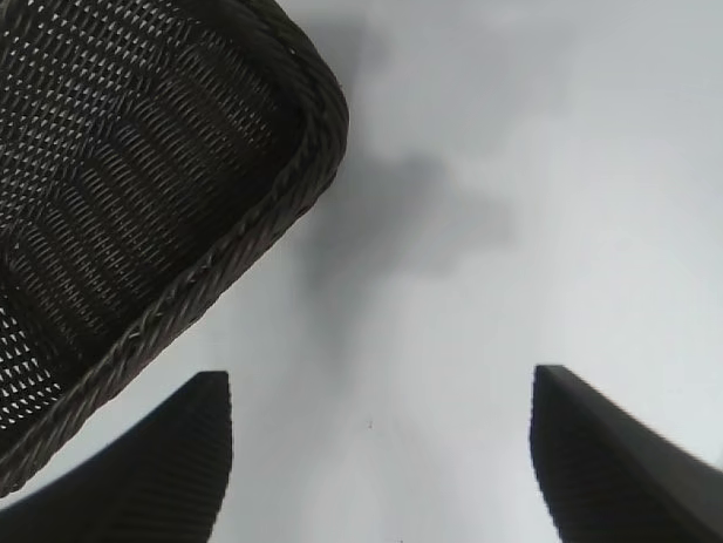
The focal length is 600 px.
The z-distance from the camera to point (486,38) is 31.3cm.
The scene depth at point (564,506) is 10.4cm.
From the lens, point (449,172) is about 31.2cm away.
A string stretched from point (663,330) to point (333,507) would measure 18.3cm.
